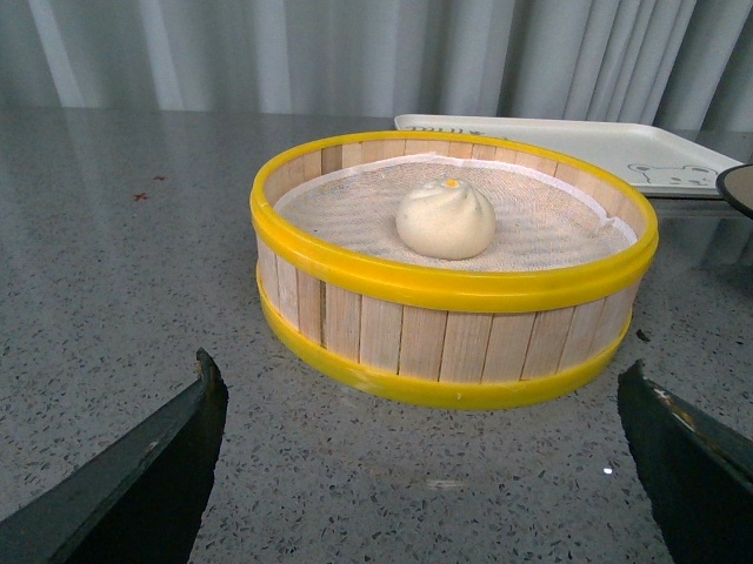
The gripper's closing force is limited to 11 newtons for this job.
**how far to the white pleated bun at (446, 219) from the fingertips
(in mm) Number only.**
164

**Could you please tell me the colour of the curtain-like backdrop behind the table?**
Grey

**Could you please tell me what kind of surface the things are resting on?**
A dark grey speckled tabletop

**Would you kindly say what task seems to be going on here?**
Handling a bun with a steamer basket

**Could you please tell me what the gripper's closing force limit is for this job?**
The closing force limit is 11 newtons.

